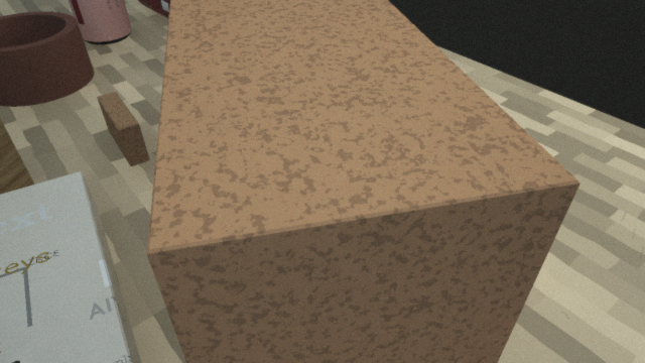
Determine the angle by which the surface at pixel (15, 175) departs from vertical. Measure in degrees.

0 deg.

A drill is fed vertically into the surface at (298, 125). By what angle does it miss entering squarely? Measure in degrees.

0 deg.

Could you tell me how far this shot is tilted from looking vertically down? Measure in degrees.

51 deg.

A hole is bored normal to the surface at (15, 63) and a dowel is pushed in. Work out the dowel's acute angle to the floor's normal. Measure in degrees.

90 deg.

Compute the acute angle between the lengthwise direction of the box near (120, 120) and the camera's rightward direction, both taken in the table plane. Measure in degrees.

55 deg.

